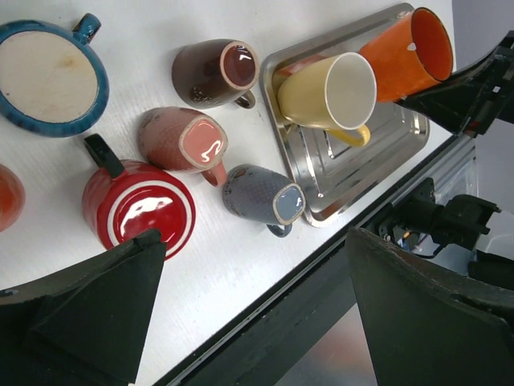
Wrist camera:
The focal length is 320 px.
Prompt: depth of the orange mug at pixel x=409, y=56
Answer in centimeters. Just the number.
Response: 34.9

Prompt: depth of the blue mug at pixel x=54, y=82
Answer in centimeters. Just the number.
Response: 22.5

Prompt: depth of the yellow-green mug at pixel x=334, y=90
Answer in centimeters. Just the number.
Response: 37.9

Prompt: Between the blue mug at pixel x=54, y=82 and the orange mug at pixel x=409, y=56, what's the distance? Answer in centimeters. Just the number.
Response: 34.8

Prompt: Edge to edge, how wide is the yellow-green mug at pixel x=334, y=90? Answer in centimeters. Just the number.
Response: 10.3

